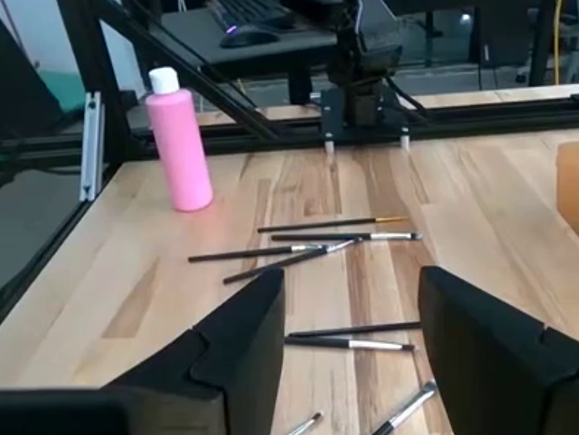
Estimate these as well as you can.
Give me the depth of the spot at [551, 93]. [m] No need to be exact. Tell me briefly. From the lens, the spot at [551, 93] is about 0.76 m away.
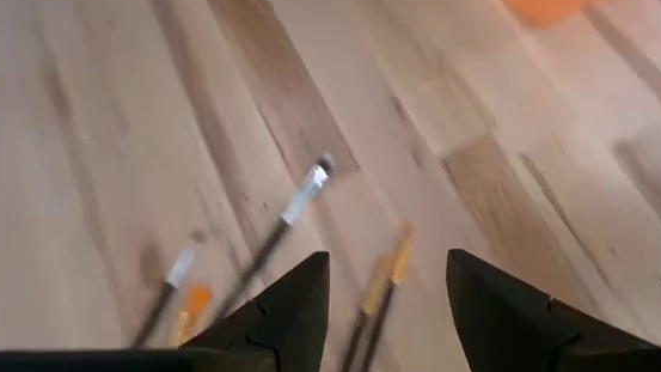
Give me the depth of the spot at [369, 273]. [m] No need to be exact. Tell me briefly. From the lens, the spot at [369, 273] is about 0.23 m away.
